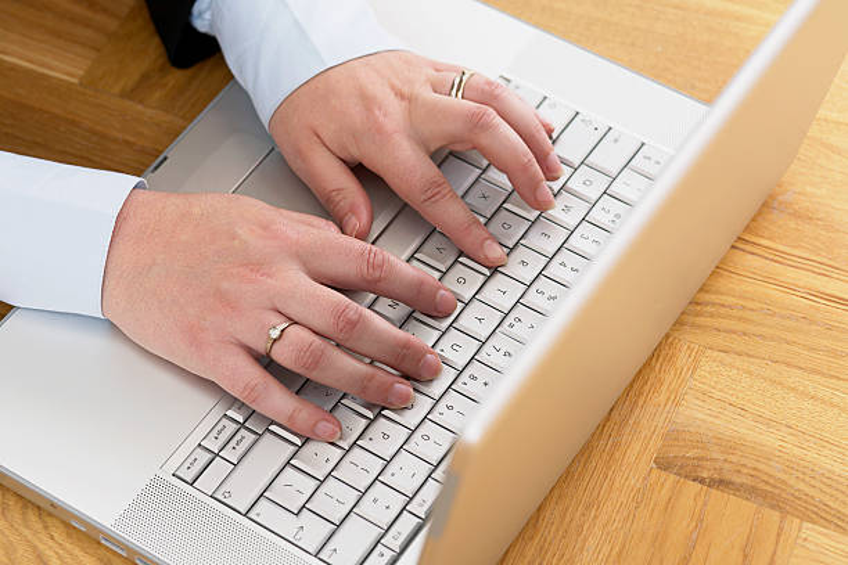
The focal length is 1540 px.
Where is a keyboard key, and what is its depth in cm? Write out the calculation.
Position in the image: (293, 525)
Edge pixels: (251, 510), (326, 537)
Size in pixels = sqrt((326 - 251)^2 + (537 - 510)^2) = 80 px
Physical size: about 3.5 cm
Depth = focal length * physical size / size in pixels = 1540 * 3.5 / 80 = 67.4 cm
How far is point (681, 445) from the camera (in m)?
0.73
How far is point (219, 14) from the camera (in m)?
0.84
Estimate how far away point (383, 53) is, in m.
0.81
